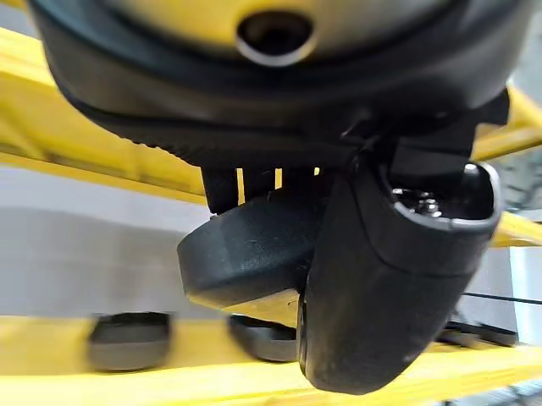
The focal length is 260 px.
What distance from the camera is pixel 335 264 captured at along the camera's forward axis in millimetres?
75

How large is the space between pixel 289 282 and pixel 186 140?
5.6 centimetres

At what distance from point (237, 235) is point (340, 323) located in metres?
0.048

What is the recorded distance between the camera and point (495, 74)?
0.170 ft

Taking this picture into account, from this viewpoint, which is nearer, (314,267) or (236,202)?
(314,267)

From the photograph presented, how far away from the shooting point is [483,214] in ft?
0.202

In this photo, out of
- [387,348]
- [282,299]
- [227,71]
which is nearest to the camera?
[227,71]

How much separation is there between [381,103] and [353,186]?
2.0cm

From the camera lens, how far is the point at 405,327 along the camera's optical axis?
0.072 meters

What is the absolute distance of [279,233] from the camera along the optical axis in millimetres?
92

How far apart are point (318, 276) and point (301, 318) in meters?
0.024

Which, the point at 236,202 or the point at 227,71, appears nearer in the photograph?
the point at 227,71

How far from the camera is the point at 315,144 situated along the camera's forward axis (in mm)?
63

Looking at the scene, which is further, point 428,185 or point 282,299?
point 282,299

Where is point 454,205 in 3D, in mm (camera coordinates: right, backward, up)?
(44, -65, 3)

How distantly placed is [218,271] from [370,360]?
5.8cm

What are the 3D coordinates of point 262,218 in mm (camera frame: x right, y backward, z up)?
(-7, -98, -1)

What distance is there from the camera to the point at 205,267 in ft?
0.326

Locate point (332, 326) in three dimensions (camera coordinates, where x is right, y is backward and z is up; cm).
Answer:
(1.6, -8.3, -3.6)

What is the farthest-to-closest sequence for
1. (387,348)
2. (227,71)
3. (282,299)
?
(282,299)
(387,348)
(227,71)

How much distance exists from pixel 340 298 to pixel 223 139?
2.19 inches

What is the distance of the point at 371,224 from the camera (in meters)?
0.064

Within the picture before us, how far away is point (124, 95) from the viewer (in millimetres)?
53
